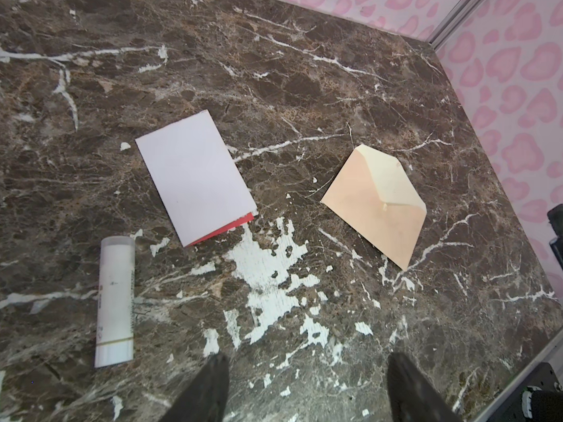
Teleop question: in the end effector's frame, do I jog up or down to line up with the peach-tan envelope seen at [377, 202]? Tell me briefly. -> Move the gripper down.
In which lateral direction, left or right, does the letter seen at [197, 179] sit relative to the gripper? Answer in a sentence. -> With the gripper as reference, the letter seen at [197, 179] sits to the left.
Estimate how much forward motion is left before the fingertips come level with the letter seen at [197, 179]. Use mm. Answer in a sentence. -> For the fingertips to be even with the letter seen at [197, 179], the arm must advance 219 millimeters.
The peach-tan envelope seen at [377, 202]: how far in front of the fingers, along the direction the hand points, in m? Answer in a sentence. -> Ignoring sideways offset, the peach-tan envelope seen at [377, 202] is ahead of the fingertips along the approach axis by 0.306 meters.
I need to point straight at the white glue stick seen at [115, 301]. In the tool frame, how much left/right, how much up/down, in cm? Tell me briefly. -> Shift 15.5 centimeters to the left and 6.9 centimeters down.
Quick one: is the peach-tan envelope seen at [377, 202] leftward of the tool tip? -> no
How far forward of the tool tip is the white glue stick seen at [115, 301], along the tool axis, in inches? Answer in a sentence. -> Measured along the approach axis, the fingertips are short of the white glue stick seen at [115, 301] by 4.2 inches.
